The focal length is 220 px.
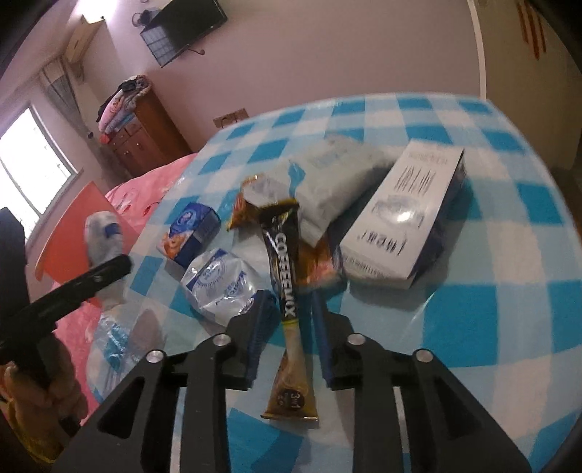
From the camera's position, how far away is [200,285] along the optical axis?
175mm

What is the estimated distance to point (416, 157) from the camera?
0.529 feet

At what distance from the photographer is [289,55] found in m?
1.020

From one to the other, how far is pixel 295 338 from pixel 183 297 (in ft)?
0.456

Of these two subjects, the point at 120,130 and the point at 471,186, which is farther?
the point at 120,130

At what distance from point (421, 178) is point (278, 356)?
0.166 m

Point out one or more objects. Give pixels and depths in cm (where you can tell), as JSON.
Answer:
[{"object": "small blue biscuit box", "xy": [191, 235], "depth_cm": 22.0}, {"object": "crumpled clear blue-print wrapper", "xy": [218, 287]}, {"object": "white pouch", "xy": [330, 182], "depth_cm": 17.2}, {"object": "white carton", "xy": [403, 215], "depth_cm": 13.7}]

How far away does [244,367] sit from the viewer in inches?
2.60

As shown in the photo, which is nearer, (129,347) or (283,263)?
(283,263)

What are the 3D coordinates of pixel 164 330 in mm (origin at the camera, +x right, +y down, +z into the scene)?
(-130, 91, 187)

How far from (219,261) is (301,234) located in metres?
0.076

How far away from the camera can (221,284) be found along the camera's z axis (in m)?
0.168

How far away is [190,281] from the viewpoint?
18.3 cm

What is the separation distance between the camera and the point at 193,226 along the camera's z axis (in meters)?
0.225

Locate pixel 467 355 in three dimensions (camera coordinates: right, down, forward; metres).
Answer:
(0.107, 0.070, 0.092)

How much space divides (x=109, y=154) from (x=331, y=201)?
3.005 meters

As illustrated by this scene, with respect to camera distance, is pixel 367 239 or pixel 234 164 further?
pixel 234 164

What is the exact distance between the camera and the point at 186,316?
0.619 feet
